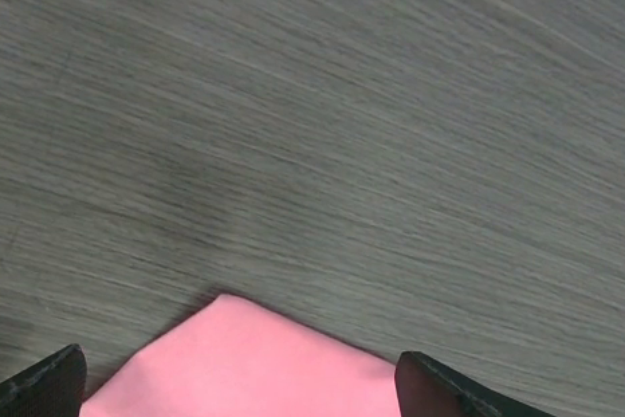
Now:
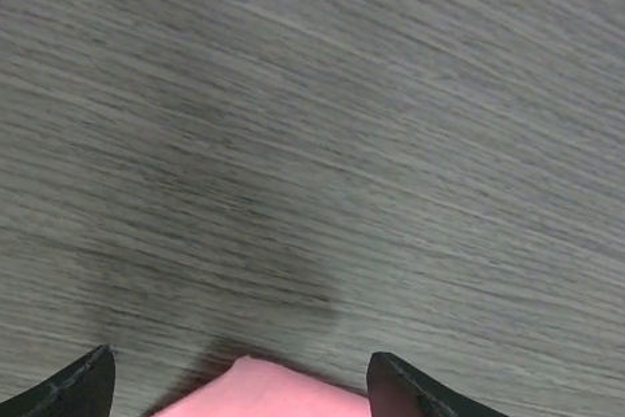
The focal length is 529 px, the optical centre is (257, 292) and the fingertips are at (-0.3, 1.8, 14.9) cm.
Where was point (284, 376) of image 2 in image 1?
[255, 311]
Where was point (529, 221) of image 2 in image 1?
[430, 203]
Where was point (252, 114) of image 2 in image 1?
[230, 124]
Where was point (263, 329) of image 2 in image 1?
[238, 275]
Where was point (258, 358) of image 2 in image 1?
[234, 296]
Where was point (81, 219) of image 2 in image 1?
[114, 191]
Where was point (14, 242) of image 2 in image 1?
[68, 205]
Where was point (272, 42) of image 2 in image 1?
[243, 77]
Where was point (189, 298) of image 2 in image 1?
[186, 250]
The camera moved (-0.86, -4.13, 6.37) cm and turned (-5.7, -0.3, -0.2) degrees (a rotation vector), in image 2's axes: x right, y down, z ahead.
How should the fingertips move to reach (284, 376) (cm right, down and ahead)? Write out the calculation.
Match in image 1: (255, 311)
Lens distortion: small
Corrected for the turn = (255, 311) rotated by (5.7, 0.3, 0.2) degrees = (258, 258)
Shift in y = 258 - 376 = -118 px
Pixels from centre = 258 - 292 = -34 px
Depth = (focal length × move down - pixels from centre × move ahead) / shift = (529 × (-4.13) - (-34) × 6.37) / (-118) = (-2184.77 - (-216.58)) / (-118) = -1968.19 / (-118) = 16.7 cm
Right of the camera = (x - centre x) × depth / focal length = (284 - 257) × 16.7 / 529 = 0.9 cm
Down from the camera = (y - centre y) × depth / focal length = (376 - 292) × 16.7 / 529 = 2.7 cm
From the fingertips = (right, down, depth) - fingertips = (0.9, 2.7, 16.7) - (-0.3, 1.8, 14.9) = (1.2, 0.9, 1.8) cm
Would the fingertips close on that exact spot? maybe
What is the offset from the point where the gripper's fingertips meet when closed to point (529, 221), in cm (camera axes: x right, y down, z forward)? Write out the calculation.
Match in image 1: (430, 203)
Lens distortion: small
Corrected for the turn = (430, 203) rotated by (5.7, 0.3, 0.2) degrees = (437, 148)
Shift in x = 437 - 529 = -92 px
Pixels from centre = 437 - 257 = 180 px
Depth = (focal length × move right - pixels from centre × move ahead) / shift = (529 × (-0.86) - 180 × 6.37) / (-92) = (-454.94 - 1146.6) / (-92) = -1601.54 / (-92) = 17.4 cm
Right of the camera = (x - centre x) × depth / focal length = (529 - 257) × 17.4 / 529 = 8.9 cm
Down from the camera = (y - centre y) × depth / focal length = (221 - 292) × 17.4 / 529 = -2.3 cm
From the fingertips = (right, down, depth) - fingertips = (8.9, -2.3, 17.4) - (-0.3, 1.8, 14.9) = (9.2, -4.1, 2.5) cm
Would the fingertips close on that exact spot? no
